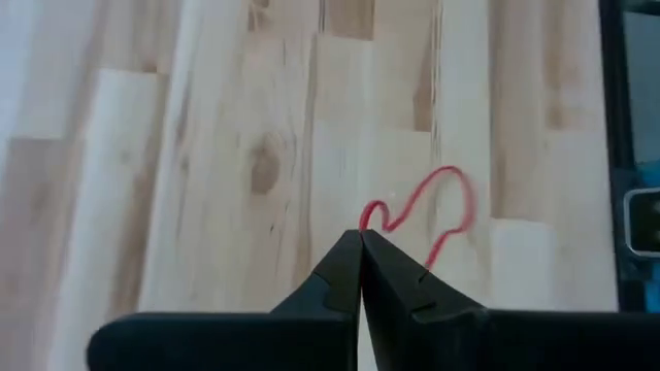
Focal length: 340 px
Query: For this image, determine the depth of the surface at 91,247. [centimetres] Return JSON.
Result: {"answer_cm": 19.6}
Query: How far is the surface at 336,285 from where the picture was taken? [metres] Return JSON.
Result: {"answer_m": 0.067}
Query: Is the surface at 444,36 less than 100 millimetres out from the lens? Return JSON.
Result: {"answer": false}
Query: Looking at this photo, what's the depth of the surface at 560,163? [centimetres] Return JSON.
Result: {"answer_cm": 24.0}
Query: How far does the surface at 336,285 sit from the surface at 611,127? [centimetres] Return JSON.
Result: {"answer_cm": 28.5}
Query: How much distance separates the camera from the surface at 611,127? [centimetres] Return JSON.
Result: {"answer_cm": 24.9}
